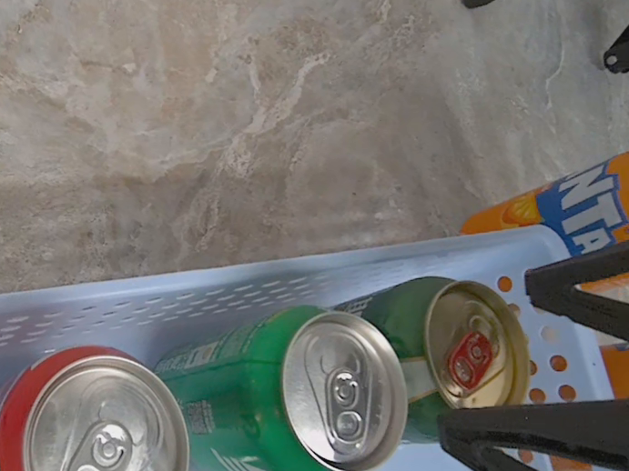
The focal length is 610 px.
Q: Can you tell me which is farther away, the point at (461, 377) or the point at (447, 86)?
A: the point at (447, 86)
Q: Who's farther from the camera here, the point at (67, 47) or the point at (411, 52)?
A: the point at (411, 52)
Q: Quick check: how far is the point at (447, 86) from the point at (105, 62)?
A: approximately 25.7cm
Q: For this image, determine the depth of the point at (105, 62).
A: approximately 33.0cm
Q: Estimate the real-world distance between the point at (461, 377) and the point at (576, 228).
A: approximately 15.5cm
Q: How far away does the point at (576, 228) sit from the point where this was shot?
A: approximately 38.5cm
Q: How much distance separates the camera from the point at (181, 31)?
A: approximately 36.8cm
